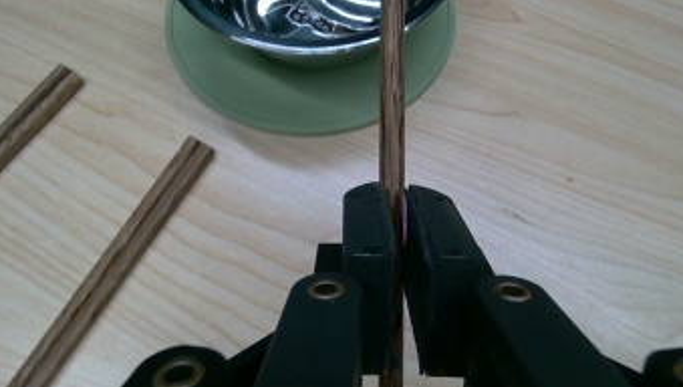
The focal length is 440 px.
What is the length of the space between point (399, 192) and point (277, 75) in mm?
146

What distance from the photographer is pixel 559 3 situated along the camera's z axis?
0.839 ft

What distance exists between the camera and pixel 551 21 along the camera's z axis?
0.250 m

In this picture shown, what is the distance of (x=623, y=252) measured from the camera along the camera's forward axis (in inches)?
7.65

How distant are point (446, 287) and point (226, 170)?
159 mm

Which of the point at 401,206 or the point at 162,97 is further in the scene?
the point at 162,97

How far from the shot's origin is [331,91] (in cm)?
22.5

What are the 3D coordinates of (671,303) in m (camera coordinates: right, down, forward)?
(0.146, 0.049, 0.185)

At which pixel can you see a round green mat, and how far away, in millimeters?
(275, 95), 225 millimeters

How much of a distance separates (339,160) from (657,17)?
0.685 feet

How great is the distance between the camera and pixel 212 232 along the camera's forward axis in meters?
0.202

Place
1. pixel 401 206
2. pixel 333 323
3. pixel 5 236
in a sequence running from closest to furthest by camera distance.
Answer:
pixel 333 323 → pixel 401 206 → pixel 5 236

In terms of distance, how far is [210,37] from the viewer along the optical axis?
0.241 metres

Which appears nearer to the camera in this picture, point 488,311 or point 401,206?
point 488,311

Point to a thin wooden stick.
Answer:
(391, 87)

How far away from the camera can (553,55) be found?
0.788 ft

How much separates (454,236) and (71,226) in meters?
0.189

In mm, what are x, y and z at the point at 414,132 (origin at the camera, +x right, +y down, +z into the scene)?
(37, -31, 221)

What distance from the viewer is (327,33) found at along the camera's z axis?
239 millimetres
